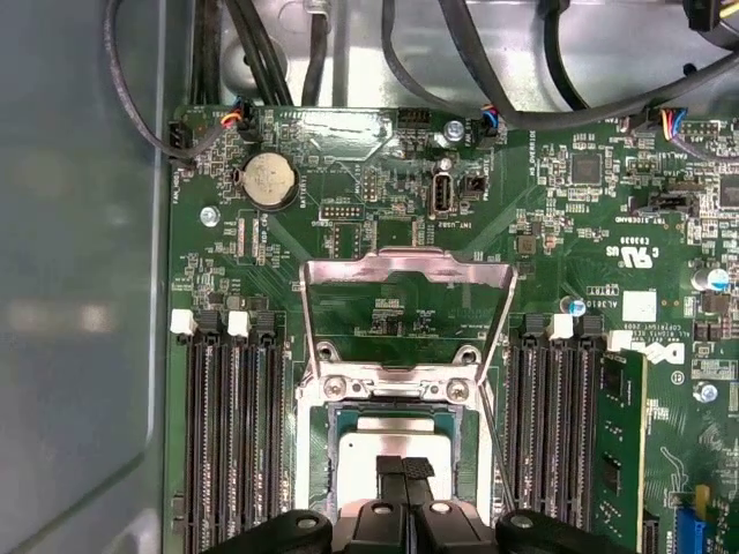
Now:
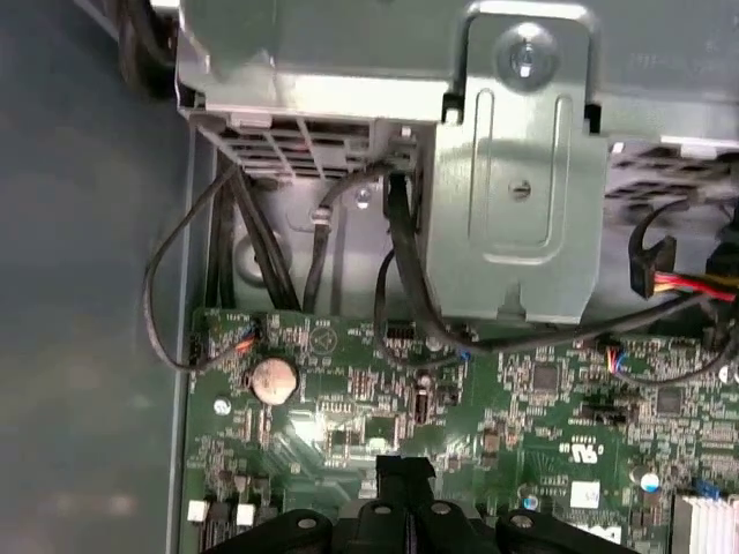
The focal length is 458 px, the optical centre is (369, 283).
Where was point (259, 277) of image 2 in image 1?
[250, 82]
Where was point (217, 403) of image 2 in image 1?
[204, 213]
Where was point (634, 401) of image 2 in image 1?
[692, 192]
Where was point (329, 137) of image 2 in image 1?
out of view
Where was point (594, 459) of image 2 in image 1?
[648, 264]
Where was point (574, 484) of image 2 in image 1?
[626, 294]
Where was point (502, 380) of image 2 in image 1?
[536, 173]
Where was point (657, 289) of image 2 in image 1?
[724, 14]
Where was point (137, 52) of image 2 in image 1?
out of view
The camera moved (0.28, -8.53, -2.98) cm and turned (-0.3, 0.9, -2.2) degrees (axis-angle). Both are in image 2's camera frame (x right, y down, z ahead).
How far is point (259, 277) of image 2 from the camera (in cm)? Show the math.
Same point in image 1: (250, 82)
Lens distortion: small
With the camera's turn undone = (250, 82) rotated by (0.3, -0.9, 2.2) degrees = (250, 74)
Parallax in y = 74 - 277 = -203 px
Pixels from centre = 74 - 283 = -209 px
Depth = (focal length * move down - pixels from centre * move ahead) / parallax = (458 * (-8.53) - (-209) * (-2.98)) / (-203) = (-3906.74 - 622.82) / (-203) = -4529.56 / (-203) = 22.3 cm
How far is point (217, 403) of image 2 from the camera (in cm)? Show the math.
Same point in image 1: (204, 213)
Lens distortion: small
With the camera's turn undone = (204, 213) rotated by (0.3, -0.9, 2.2) degrees = (199, 204)
Parallax in y = 204 - 403 = -199 px
Pixels from centre = 204 - 283 = -79 px
Depth = (focal length * move down - pixels from centre * move ahead) / parallax = (458 * (-8.53) - (-79) * (-2.98)) / (-199) = (-3906.74 - 235.42) / (-199) = -4142.16 / (-199) = 20.8 cm
